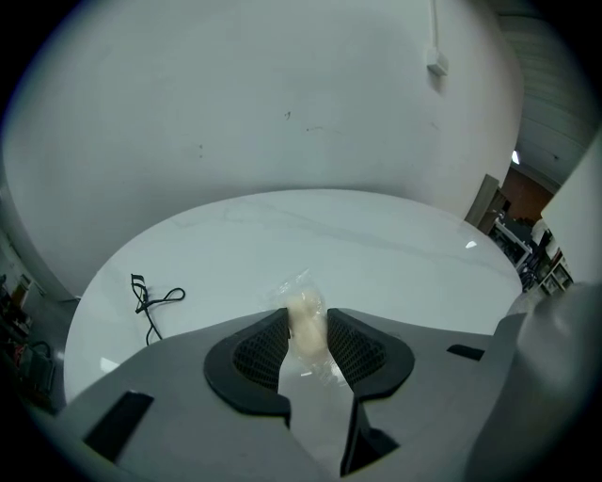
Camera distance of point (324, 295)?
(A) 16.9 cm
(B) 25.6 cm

(A) 16.9 cm

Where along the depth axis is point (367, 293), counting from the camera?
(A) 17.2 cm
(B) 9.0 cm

(A) 17.2 cm

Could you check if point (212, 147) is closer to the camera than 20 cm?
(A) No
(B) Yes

(A) No

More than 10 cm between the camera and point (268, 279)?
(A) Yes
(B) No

(A) Yes

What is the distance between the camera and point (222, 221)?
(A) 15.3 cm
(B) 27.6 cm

(B) 27.6 cm

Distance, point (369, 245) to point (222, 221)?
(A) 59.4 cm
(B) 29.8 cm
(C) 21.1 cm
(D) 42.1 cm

(B) 29.8 cm

